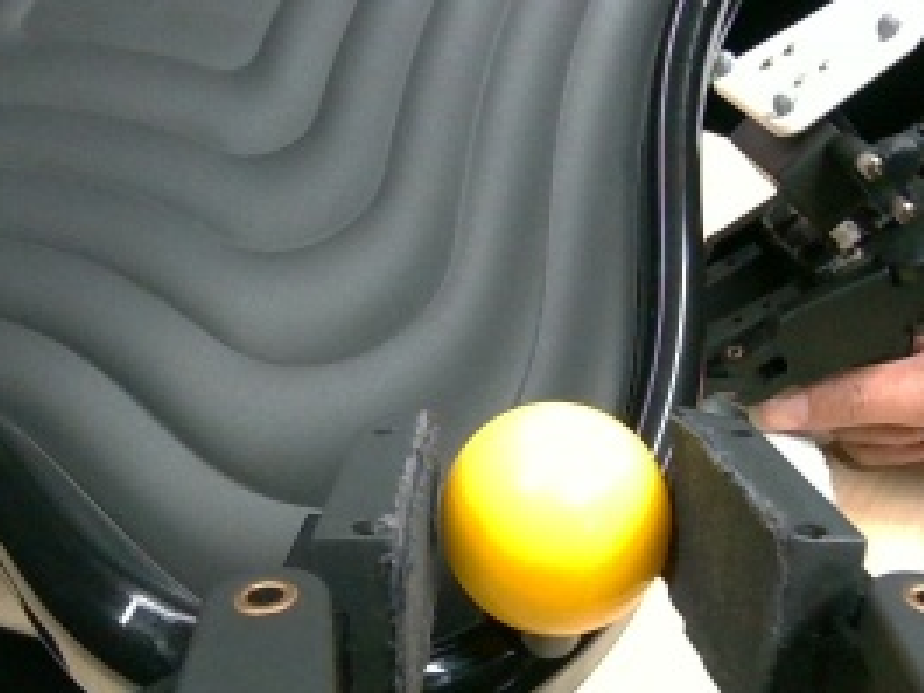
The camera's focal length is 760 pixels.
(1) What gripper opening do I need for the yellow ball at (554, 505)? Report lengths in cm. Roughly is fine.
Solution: I'd put it at 3 centimetres.
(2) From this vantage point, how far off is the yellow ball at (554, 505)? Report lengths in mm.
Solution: 90 millimetres from the camera.
